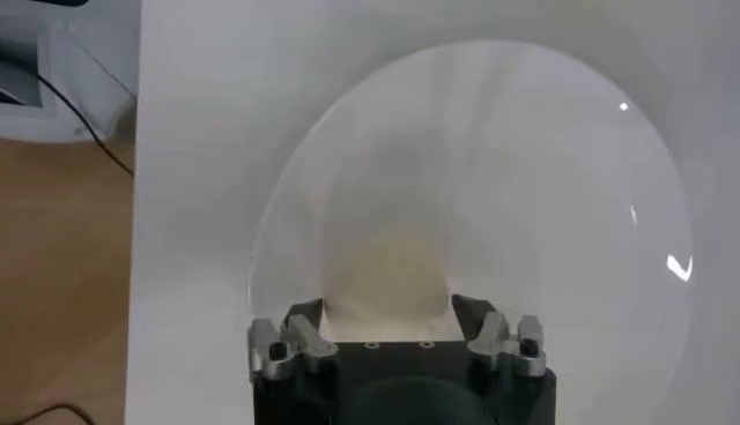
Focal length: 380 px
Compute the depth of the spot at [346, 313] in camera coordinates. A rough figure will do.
The depth is 254 millimetres.

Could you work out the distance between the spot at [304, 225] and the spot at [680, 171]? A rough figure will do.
About 297 millimetres, straight-line.

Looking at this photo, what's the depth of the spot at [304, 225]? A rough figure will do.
The camera is 229 millimetres from the spot at [304, 225].

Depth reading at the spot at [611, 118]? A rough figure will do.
The camera is 251 millimetres from the spot at [611, 118].

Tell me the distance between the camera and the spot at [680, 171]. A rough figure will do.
That's 300 millimetres.

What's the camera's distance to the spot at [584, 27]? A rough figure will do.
It's 270 millimetres away.

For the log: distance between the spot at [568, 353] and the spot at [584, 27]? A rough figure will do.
About 238 millimetres, straight-line.

